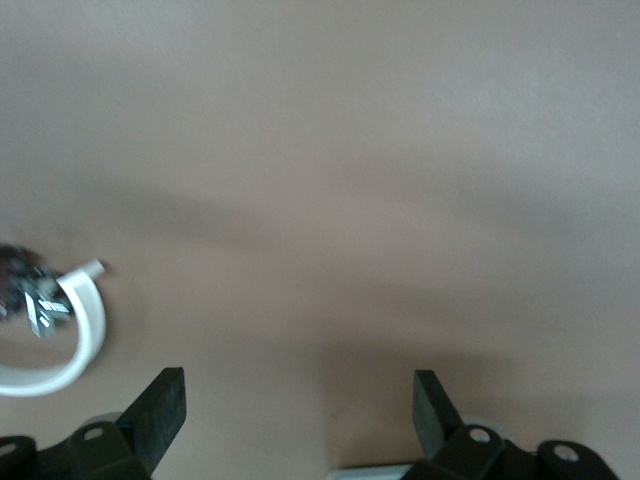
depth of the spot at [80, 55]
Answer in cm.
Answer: Around 27.5 centimeters.
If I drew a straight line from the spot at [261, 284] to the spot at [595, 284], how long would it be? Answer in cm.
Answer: Around 30.3 centimeters.
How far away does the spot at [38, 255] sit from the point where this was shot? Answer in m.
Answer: Around 0.330 meters.
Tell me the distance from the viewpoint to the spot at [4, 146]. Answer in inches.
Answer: Around 11.7 inches.
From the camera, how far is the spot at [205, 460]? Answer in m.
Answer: Around 0.421 meters.
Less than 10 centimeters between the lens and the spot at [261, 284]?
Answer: No.
